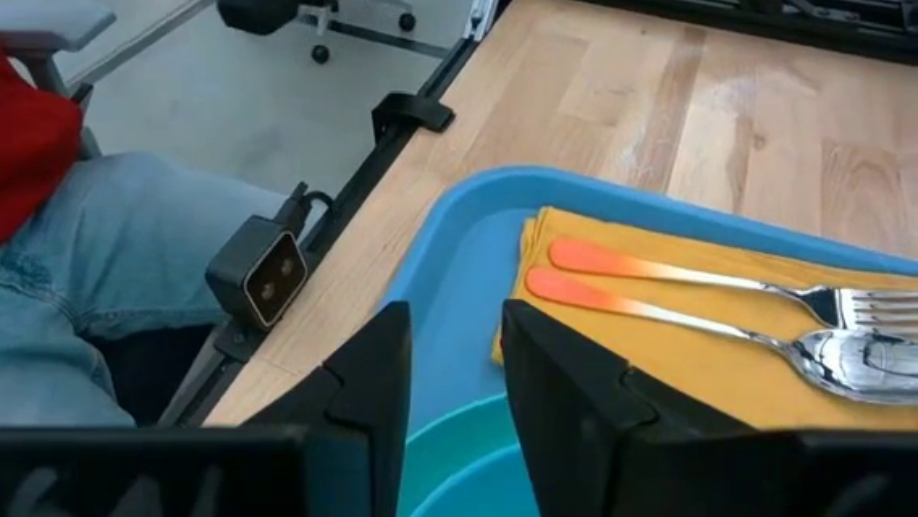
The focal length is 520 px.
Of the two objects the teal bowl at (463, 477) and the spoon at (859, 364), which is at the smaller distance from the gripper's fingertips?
the teal bowl
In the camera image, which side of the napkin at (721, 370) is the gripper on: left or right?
left
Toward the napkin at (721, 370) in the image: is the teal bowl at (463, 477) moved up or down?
up
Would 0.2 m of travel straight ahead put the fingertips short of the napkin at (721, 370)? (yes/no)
no
